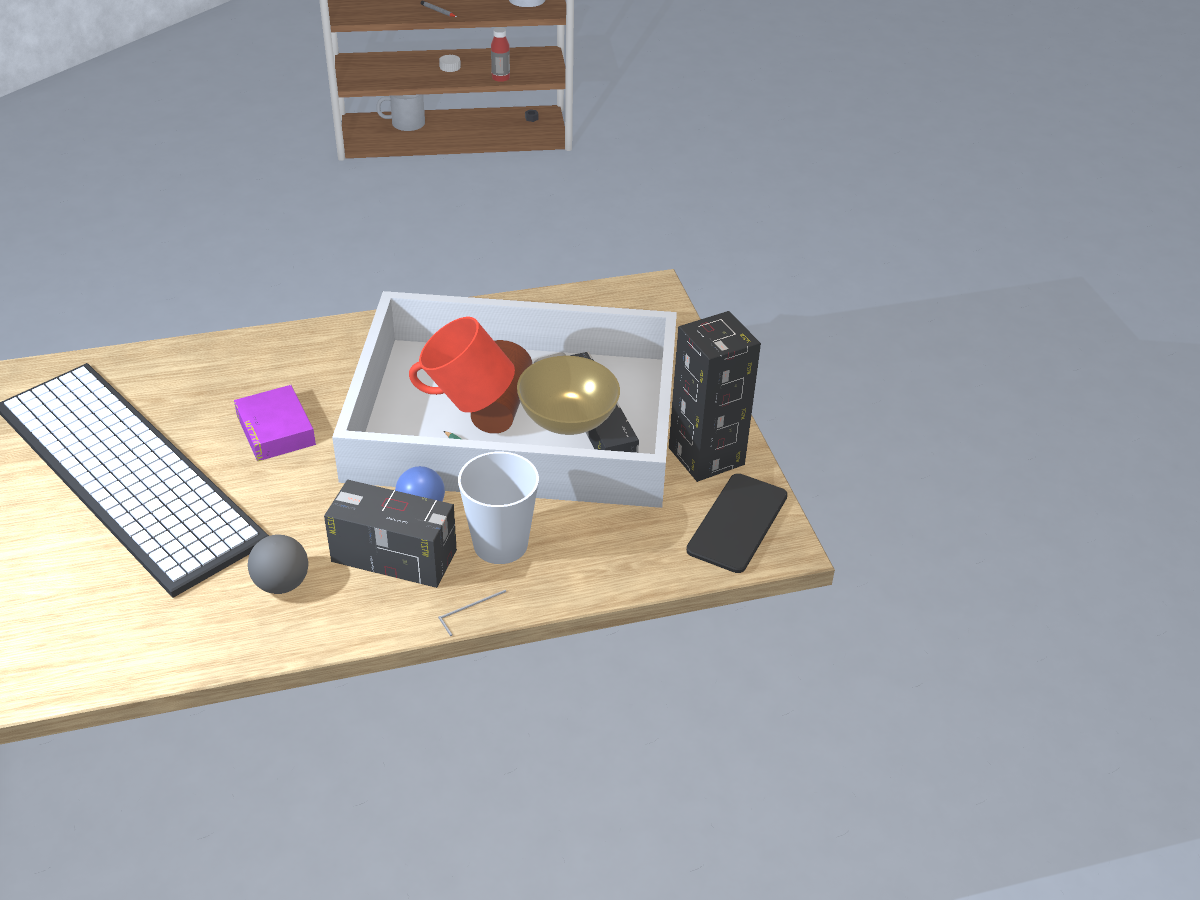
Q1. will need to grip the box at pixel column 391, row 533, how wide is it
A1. 0.10 meters

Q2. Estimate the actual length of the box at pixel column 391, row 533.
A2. 0.15 meters

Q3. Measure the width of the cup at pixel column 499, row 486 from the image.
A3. 0.08 meters

